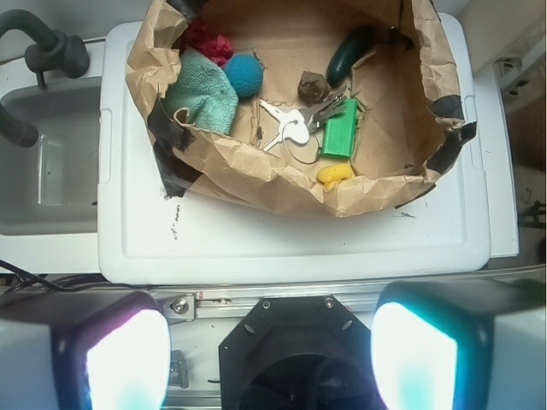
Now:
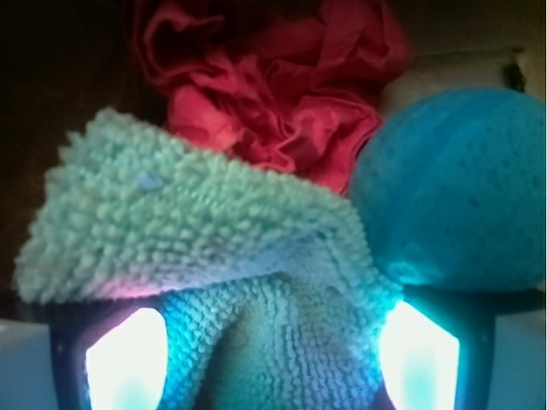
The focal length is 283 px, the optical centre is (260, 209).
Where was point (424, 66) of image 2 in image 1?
[236, 51]
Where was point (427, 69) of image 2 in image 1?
[236, 52]
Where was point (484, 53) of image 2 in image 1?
[248, 48]
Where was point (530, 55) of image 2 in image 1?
[258, 47]
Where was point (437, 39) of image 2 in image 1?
[238, 45]
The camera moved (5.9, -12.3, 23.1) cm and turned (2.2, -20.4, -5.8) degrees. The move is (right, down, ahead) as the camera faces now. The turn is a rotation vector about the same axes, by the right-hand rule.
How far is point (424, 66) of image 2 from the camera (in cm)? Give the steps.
Match in image 1: (236, 51)
Lens distortion: too large to triangulate
Depth by eye ≈ 6.5 cm
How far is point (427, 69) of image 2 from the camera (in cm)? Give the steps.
Match in image 1: (236, 52)
Lens distortion: too large to triangulate
Depth by eye ≈ 6.5 cm
